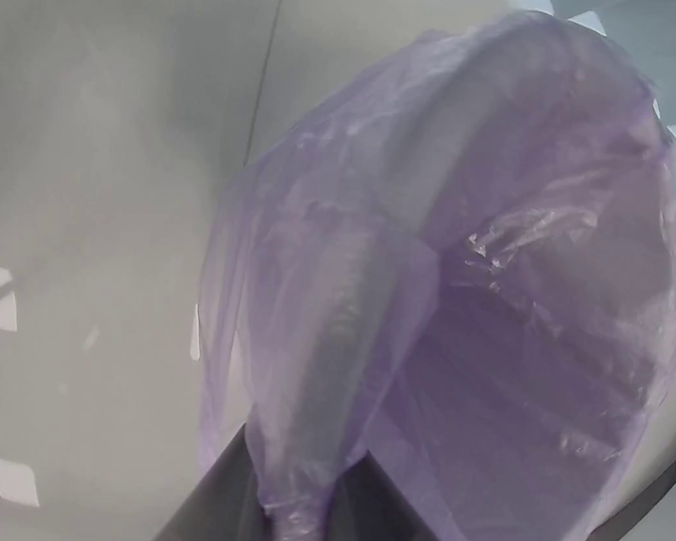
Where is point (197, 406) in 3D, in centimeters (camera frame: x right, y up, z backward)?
(-14.5, -14.7, -32.4)

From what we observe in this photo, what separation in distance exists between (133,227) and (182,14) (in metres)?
0.22

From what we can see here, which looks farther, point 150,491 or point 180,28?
point 150,491

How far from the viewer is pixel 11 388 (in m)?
0.25

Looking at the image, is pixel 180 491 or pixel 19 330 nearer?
pixel 19 330

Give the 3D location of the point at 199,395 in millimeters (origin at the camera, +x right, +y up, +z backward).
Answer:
(-141, -133, -323)

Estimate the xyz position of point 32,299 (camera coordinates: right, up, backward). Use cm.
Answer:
(-29.8, -3.4, -25.1)

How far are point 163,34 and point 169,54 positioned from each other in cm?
2.4

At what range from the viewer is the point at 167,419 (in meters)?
0.32

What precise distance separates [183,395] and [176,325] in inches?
3.08

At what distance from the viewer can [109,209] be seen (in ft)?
0.87

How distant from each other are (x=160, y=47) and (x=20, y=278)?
0.893ft

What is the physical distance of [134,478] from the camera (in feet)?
1.01

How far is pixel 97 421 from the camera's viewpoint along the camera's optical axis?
29.1 centimetres

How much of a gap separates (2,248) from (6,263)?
1.5 centimetres

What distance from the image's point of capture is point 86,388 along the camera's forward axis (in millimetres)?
283

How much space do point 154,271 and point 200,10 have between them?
271mm

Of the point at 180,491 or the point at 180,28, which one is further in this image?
the point at 180,491

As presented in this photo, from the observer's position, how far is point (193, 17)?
0.867ft

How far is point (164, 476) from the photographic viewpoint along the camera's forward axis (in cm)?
32.0

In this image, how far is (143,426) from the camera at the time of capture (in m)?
0.31
